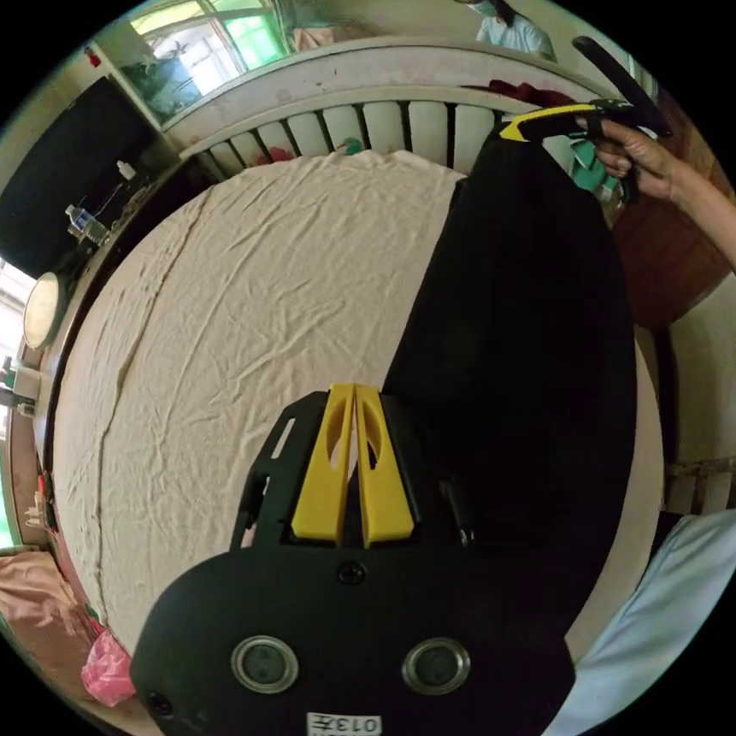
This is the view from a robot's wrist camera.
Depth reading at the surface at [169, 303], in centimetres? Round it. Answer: 35
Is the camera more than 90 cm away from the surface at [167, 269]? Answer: no
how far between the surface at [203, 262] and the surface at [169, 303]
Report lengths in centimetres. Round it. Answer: 10
